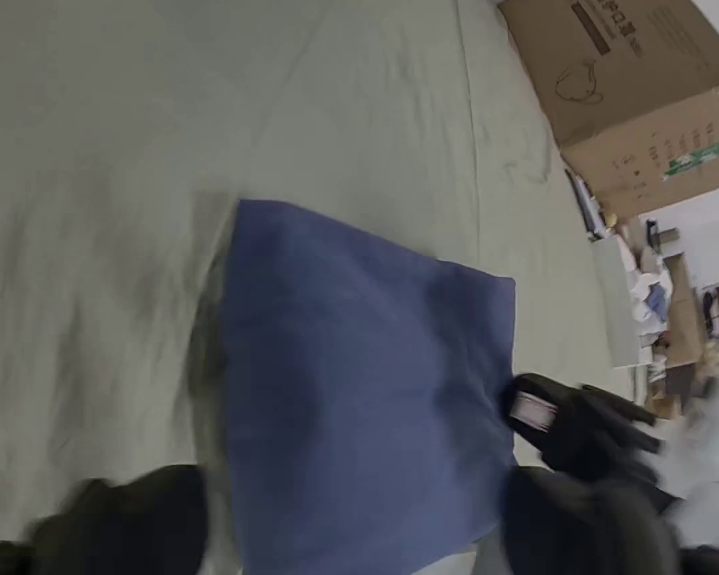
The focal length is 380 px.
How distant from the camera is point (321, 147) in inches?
9.67

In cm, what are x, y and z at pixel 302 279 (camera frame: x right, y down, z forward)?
(-2.8, -0.4, 18.5)

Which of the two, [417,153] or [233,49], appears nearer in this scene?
[233,49]

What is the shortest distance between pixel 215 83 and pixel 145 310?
0.144 m

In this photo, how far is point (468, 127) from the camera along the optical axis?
417 mm

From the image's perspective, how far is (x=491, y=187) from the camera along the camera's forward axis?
41.2 cm

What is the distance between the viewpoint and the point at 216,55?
206 millimetres

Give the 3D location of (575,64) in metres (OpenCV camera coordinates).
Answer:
(0.524, -0.548, 0.731)

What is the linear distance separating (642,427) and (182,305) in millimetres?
255

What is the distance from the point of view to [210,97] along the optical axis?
19.6 cm

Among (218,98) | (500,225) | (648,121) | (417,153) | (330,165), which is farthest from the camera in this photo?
(648,121)

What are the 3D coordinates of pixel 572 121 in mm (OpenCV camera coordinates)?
(486, -384, 735)

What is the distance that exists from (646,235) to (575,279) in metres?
1.176

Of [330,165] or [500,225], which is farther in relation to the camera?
[500,225]

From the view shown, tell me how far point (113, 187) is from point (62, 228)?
0.031 metres

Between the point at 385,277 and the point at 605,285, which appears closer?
the point at 385,277

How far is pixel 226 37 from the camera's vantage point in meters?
0.214

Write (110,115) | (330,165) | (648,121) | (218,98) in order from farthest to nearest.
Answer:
1. (648,121)
2. (330,165)
3. (218,98)
4. (110,115)

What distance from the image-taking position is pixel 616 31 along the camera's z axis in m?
0.642

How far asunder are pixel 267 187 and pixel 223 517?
174mm

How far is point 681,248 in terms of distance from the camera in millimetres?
2115

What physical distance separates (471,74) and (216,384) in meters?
0.532

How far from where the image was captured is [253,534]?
14.1cm
